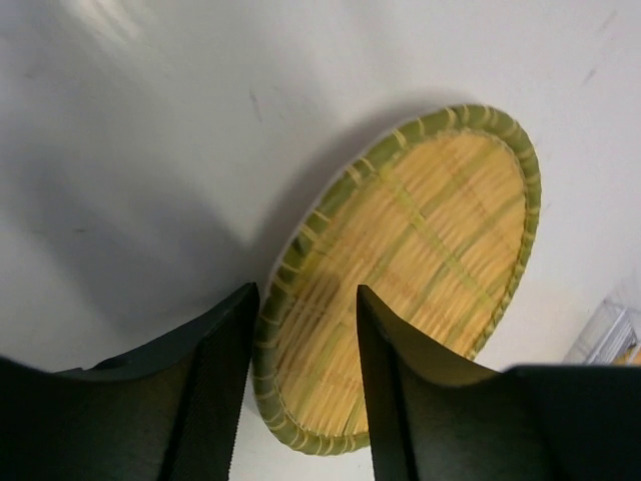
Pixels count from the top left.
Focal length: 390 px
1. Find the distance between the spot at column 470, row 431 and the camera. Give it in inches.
1.8 in or so.
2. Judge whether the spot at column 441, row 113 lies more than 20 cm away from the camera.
nope
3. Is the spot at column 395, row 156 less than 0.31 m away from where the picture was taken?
yep
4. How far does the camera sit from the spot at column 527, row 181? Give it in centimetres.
Estimated at 20.0 cm.
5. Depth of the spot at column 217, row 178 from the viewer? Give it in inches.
About 4.7 in from the camera.
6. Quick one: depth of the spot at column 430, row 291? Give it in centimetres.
About 19.0 cm from the camera.
